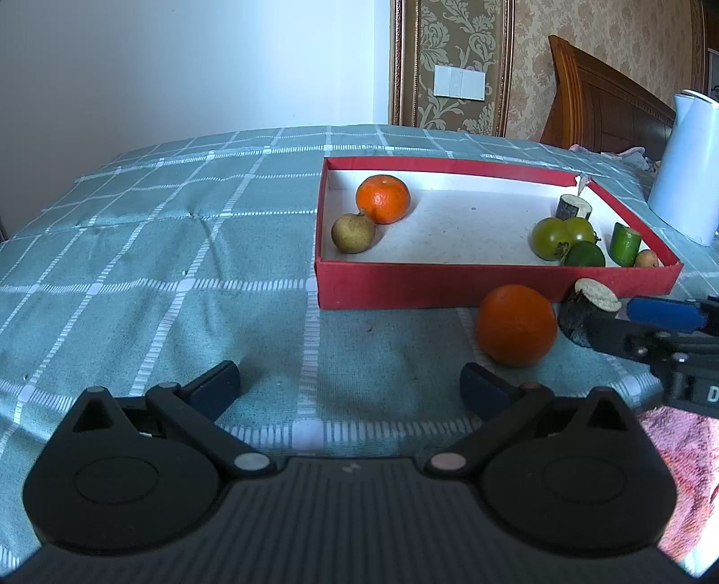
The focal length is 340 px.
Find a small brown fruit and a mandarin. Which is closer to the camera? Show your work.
Small brown fruit: at (353, 232), depth: about 22.4 cm
Mandarin: at (383, 195), depth: about 25.6 cm
Compare the depths: 22.4 < 25.6
Closer to the camera: small brown fruit
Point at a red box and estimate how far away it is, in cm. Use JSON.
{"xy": [485, 207], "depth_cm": 30.4}
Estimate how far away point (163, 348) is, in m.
0.167
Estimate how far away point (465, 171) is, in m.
0.329
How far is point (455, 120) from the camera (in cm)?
84.4
